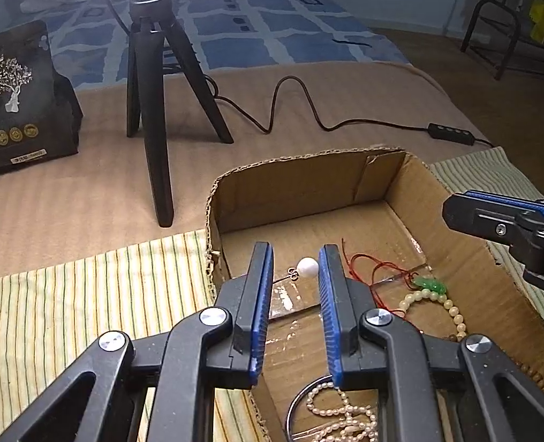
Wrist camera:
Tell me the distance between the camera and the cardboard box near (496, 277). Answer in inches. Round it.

~7 inches

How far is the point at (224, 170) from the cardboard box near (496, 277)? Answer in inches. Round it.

~10 inches

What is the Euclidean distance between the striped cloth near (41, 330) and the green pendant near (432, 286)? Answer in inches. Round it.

~12 inches

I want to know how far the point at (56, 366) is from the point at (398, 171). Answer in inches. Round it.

~12 inches

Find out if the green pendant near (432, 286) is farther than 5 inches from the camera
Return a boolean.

true

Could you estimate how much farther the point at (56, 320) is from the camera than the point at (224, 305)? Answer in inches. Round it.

~4 inches

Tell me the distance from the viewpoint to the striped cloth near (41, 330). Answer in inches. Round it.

~8 inches

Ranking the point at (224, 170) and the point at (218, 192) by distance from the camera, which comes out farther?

the point at (224, 170)

